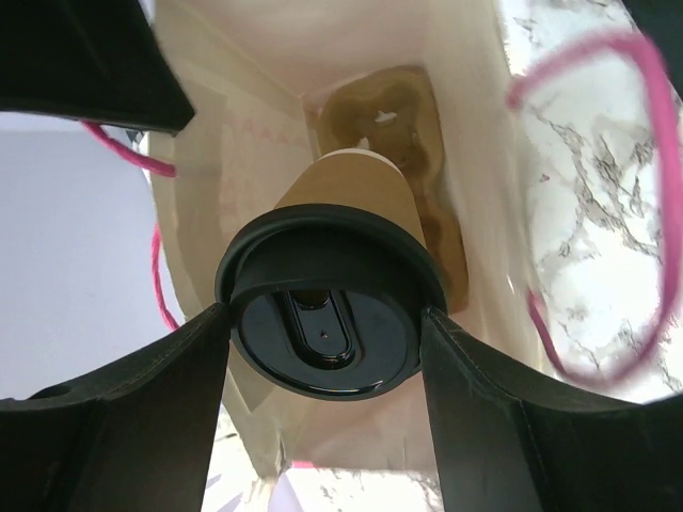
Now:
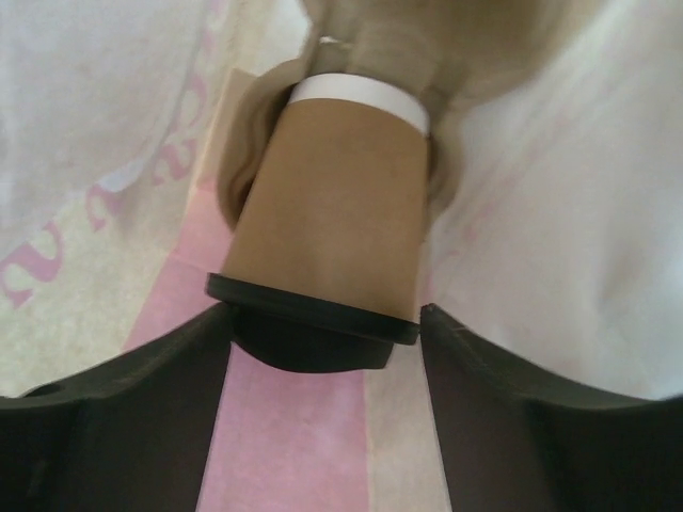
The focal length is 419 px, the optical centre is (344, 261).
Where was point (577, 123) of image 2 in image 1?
[552, 184]
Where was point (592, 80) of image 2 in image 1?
[550, 165]
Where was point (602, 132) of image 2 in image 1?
[565, 185]
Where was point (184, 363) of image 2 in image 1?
on the gripper
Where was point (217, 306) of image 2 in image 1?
on the gripper
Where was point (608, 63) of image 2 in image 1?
[554, 156]
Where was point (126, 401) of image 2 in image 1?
on the gripper
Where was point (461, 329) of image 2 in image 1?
on the gripper
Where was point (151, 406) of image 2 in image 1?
on the gripper
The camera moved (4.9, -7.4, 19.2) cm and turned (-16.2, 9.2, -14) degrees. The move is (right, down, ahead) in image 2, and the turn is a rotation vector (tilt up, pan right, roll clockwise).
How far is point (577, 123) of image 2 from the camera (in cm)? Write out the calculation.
Match in image 1: (552, 184)
Lens distortion: small
Without the rotation = (552, 184) rotated by (16.2, -9.2, 14) degrees = (513, 110)
Disparity in x = 513 − 577 = -64 px
Pixels from centre = 513 − 344 = 169 px
Depth = (focal length × move right − pixels from centre × move ahead) ÷ disparity = (419 × 4.9 − 169 × 19.2) ÷ (-64) = (2053.1 − 3244.8) ÷ (-64) = -1191.7 ÷ (-64) = 18.6 cm
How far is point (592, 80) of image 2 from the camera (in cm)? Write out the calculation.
Match in image 1: (550, 165)
Lens distortion: small
Without the rotation = (550, 165) rotated by (16.2, -9.2, 14) degrees = (518, 90)
Disparity in x = 518 − 592 = -74 px
Pixels from centre = 518 − 344 = 174 px
Depth = (focal length × move right − pixels from centre × move ahead) ÷ disparity = (419 × 4.9 − 174 × 19.2) ÷ (-74) = (2053.1 − 3340.8) ÷ (-74) = -1287.7 ÷ (-74) = 17.4 cm
